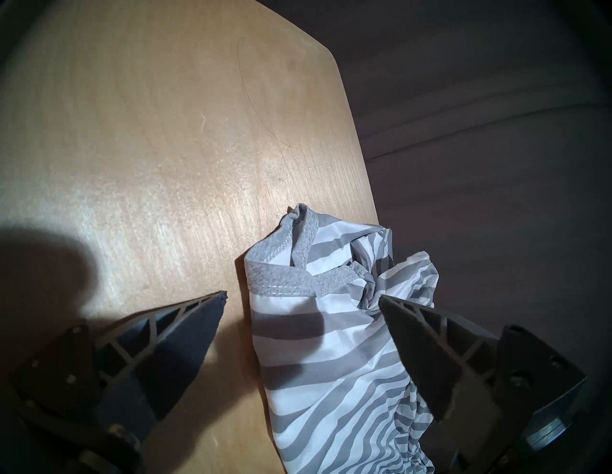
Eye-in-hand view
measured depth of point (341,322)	178 mm.
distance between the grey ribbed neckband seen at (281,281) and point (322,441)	143 mm.
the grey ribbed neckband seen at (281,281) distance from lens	123 mm.
